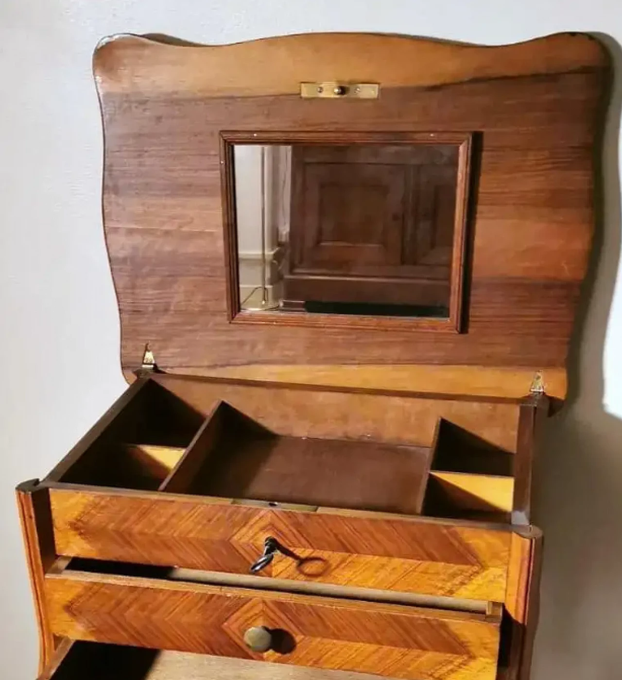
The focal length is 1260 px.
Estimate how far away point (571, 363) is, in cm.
114.3
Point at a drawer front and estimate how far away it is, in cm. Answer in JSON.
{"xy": [298, 532], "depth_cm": 96.6}
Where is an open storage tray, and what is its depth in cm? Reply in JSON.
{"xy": [302, 482], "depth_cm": 109.0}
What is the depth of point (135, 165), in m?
1.119
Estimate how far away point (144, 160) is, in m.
1.116
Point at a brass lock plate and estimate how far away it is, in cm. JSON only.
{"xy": [339, 91], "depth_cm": 107.0}
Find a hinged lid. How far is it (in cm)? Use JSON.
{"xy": [416, 95], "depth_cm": 106.4}
